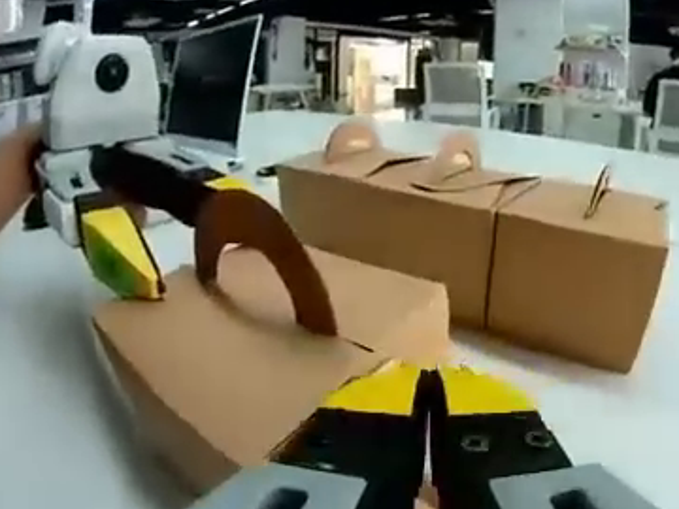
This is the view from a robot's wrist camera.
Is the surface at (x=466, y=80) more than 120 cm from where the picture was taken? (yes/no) Yes
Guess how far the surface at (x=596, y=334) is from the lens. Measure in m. Approximately 0.189 m.
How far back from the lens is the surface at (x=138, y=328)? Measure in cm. 12.0 cm or so.
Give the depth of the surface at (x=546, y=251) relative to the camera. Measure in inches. The camera is 7.7 in from the surface at (x=546, y=251).
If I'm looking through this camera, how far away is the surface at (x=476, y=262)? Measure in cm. About 22.6 cm.
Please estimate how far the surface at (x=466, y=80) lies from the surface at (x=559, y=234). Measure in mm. About 2602 mm, straight-line.
